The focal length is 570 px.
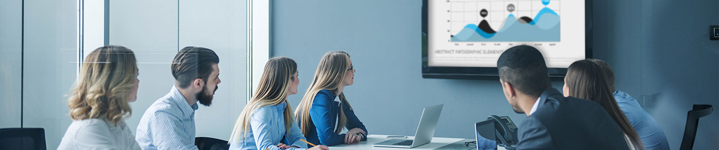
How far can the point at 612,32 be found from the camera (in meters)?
3.89

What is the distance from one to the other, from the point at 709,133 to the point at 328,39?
2801 millimetres

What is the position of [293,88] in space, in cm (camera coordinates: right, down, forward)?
(-35, 7, 302)

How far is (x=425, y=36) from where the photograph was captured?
4.21 m

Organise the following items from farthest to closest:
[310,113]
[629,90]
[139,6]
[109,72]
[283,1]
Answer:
[283,1], [629,90], [310,113], [139,6], [109,72]

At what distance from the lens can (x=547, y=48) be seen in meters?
3.96

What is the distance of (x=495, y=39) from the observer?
13.4ft

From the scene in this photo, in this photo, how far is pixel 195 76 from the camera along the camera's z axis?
7.99 ft

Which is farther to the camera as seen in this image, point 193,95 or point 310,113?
point 310,113

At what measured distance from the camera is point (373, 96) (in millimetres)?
4539

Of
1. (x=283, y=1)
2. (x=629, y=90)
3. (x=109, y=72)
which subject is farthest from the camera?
(x=283, y=1)

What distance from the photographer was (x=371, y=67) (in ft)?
14.8

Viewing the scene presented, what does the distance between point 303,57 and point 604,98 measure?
2741 mm

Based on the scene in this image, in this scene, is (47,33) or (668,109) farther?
(668,109)

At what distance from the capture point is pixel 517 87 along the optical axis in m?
1.84

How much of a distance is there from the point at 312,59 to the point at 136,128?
2588 millimetres

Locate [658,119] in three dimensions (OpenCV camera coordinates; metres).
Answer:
(2.03, 0.30, 3.86)

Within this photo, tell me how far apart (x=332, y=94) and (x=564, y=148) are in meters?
1.87

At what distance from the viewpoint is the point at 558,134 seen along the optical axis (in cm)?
160

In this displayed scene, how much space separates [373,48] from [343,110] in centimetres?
93

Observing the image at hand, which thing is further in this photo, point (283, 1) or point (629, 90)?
point (283, 1)

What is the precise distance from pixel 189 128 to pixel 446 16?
2.31 meters

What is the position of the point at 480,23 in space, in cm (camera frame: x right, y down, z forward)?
(87, -37, 408)
